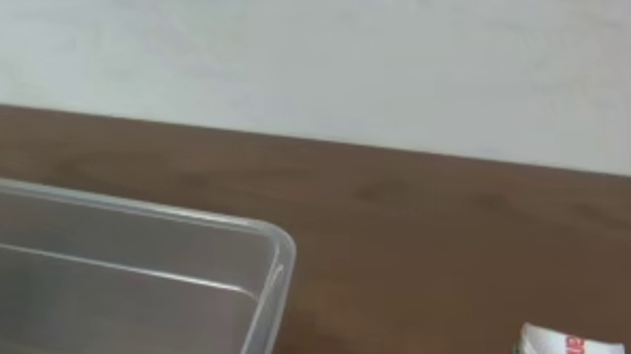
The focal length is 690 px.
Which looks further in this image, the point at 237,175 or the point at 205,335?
the point at 237,175

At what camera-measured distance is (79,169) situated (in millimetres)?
534

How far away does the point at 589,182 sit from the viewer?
1.994 ft

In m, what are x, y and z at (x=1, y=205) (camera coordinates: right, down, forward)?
(-0.145, 0.013, 0.305)

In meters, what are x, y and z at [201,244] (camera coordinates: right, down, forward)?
(-0.050, 0.029, 0.298)

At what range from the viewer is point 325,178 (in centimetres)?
56.2

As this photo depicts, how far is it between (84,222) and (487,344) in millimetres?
232

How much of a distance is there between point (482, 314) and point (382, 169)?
0.196 m

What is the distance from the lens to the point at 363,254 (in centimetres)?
46.5

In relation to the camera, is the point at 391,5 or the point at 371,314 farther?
the point at 391,5

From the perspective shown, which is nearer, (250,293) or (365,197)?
(250,293)

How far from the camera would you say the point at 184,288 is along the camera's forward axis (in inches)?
12.21

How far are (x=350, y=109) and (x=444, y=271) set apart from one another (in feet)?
0.674

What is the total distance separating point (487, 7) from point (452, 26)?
0.029 meters

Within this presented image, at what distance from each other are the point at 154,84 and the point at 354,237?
255mm

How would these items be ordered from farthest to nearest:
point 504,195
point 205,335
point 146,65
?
point 146,65
point 504,195
point 205,335

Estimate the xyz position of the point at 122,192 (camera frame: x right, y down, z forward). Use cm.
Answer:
(-14.4, 1.2, 50.5)

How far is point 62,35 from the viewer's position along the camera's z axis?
0.609 metres

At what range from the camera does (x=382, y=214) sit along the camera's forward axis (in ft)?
1.706

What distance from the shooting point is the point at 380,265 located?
17.95 inches

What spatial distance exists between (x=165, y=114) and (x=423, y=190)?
0.245m

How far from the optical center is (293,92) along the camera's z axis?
614 millimetres

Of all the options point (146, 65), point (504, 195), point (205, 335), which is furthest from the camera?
point (146, 65)
